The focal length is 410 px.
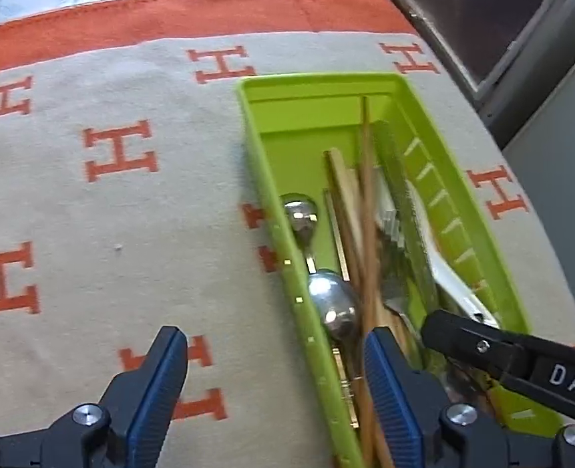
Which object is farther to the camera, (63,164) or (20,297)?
(63,164)

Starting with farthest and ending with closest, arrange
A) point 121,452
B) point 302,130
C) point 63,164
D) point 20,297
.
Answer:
point 302,130, point 63,164, point 20,297, point 121,452

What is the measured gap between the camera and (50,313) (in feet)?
0.629

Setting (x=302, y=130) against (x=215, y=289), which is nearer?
(x=215, y=289)

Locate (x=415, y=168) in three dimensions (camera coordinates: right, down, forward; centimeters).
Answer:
(8.5, -4.3, 26.1)

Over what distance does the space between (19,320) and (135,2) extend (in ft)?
0.956

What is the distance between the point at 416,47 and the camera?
1.165 ft

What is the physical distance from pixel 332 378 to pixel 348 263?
8.2 cm

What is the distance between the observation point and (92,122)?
25.0cm

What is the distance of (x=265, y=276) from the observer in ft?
0.740

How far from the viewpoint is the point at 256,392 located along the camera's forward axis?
19.6 cm

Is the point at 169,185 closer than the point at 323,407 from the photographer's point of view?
No

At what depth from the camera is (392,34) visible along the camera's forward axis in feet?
1.174

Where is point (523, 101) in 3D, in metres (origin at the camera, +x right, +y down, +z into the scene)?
(0.445, -0.244, 0.649)

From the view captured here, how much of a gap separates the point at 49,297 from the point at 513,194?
13.06 inches

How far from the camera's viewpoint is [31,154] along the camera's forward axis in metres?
0.231

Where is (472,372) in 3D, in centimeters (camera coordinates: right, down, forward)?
(10.5, 7.8, 20.6)

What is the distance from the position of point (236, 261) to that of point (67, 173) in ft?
0.400

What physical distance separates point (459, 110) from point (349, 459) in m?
0.290

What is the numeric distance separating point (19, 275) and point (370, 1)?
40.7 centimetres

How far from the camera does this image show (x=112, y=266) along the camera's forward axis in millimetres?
211

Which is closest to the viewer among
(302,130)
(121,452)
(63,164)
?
(121,452)

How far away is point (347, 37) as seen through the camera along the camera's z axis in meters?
0.339
